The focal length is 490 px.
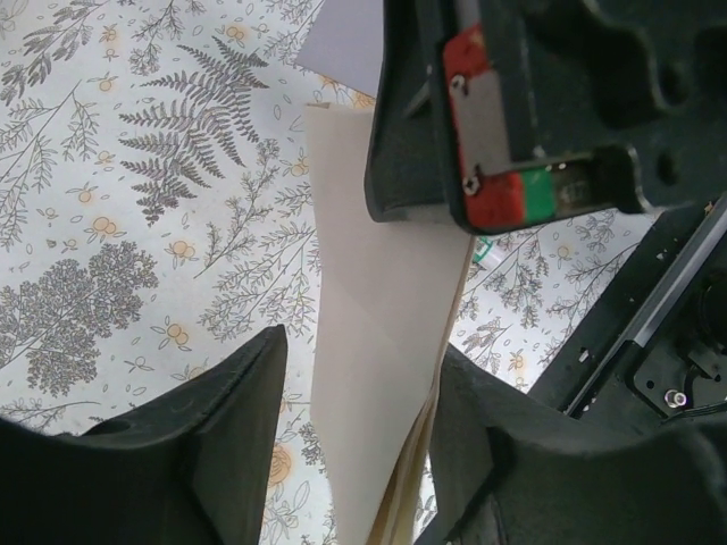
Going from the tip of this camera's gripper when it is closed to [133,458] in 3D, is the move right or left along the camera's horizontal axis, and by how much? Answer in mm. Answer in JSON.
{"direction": "left", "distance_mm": 20}

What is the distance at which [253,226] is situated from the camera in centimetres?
36.7

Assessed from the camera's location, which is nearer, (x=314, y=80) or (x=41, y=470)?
(x=41, y=470)

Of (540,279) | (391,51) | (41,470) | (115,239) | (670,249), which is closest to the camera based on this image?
(41,470)

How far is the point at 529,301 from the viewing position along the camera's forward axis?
0.383 meters

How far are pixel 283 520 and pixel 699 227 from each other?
41.4cm

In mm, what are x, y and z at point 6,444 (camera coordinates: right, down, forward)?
(-28, 13, 37)

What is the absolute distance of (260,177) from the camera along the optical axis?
37.3cm

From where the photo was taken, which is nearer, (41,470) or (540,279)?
(41,470)

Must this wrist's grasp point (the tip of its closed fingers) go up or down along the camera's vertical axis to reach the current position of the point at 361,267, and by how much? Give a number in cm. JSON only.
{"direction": "up", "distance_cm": 2.2}

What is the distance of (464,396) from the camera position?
92 millimetres

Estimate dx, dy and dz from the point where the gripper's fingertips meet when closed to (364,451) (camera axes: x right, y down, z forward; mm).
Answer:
(4, 43, 24)

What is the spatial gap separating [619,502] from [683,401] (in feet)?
1.344

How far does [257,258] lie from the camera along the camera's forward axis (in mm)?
365

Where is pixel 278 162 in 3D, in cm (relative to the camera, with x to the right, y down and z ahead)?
(-6.5, -8.4, 37.6)

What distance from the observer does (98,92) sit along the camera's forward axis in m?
0.368

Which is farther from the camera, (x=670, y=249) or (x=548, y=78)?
(x=670, y=249)

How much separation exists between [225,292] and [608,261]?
0.992 ft

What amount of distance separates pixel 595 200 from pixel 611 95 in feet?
0.051

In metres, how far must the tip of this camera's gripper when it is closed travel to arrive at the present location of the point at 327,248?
0.048

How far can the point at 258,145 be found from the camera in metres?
0.376

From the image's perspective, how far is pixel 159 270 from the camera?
355mm

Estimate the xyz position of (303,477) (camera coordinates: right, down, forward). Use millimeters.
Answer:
(-43, 146, 346)

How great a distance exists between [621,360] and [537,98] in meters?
0.375

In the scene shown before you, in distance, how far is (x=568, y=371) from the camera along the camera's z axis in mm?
385

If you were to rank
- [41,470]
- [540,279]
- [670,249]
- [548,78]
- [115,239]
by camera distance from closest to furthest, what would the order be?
[41,470] < [548,78] < [115,239] < [540,279] < [670,249]

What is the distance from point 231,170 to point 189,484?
33.2 centimetres
